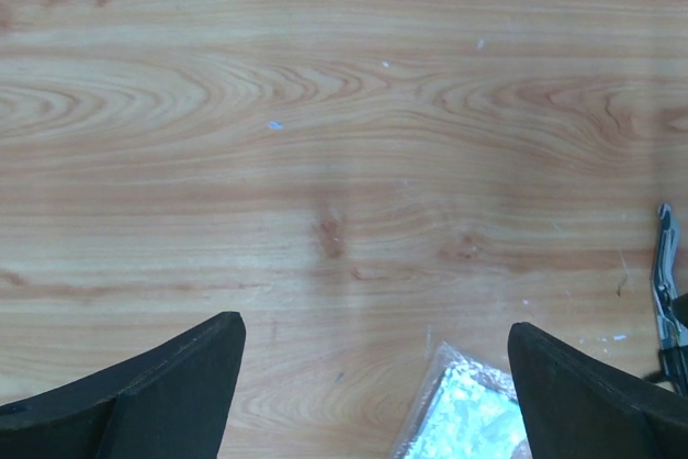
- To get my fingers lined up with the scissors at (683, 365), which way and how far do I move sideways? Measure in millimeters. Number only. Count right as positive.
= +211
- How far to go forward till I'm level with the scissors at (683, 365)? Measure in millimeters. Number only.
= 79
